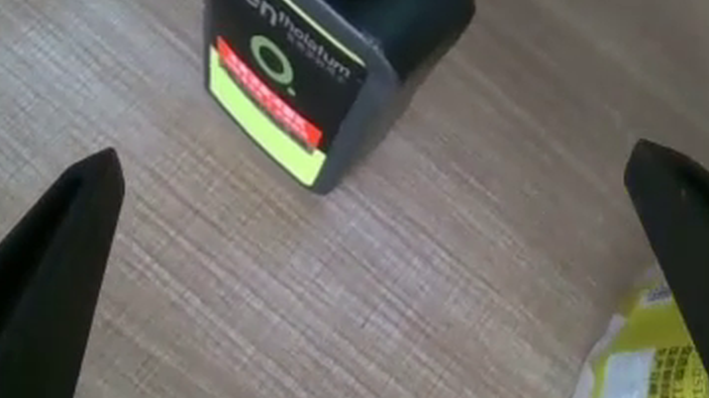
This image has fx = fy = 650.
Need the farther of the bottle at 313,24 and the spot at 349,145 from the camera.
The spot at 349,145.
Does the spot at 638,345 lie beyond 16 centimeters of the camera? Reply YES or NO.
YES.
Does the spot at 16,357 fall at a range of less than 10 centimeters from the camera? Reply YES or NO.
YES.
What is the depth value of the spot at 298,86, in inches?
7.2 inches.
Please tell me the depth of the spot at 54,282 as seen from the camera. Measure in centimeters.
8.6 centimeters.
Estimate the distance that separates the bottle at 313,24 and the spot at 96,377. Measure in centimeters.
13.3 centimeters.
